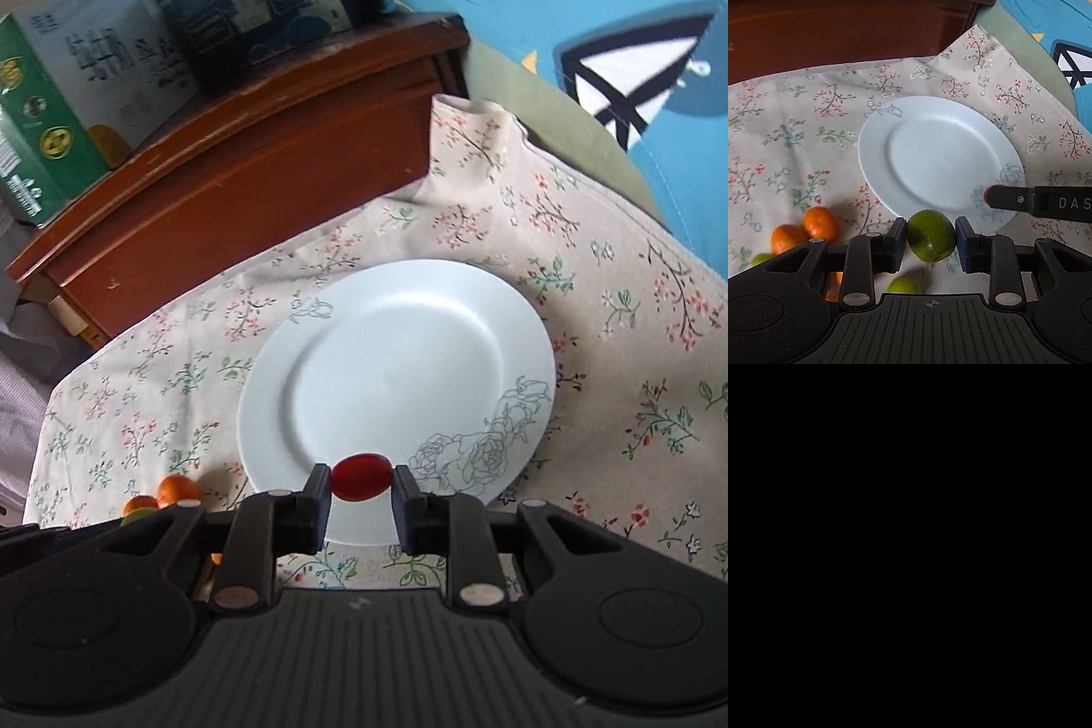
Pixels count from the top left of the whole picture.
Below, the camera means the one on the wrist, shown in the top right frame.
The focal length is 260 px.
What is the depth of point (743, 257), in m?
0.170
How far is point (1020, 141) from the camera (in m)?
0.375
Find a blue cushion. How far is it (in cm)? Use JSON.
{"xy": [1089, 43], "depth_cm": 26.3}
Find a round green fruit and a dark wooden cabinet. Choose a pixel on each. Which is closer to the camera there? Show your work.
Round green fruit: pixel (932, 235), depth: about 13.3 cm
Dark wooden cabinet: pixel (822, 15), depth: about 26.8 cm
Depths: 13.3 < 26.8
Answer: round green fruit
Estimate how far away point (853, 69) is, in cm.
36.2
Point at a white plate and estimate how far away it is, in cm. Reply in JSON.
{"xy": [933, 143], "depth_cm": 31.8}
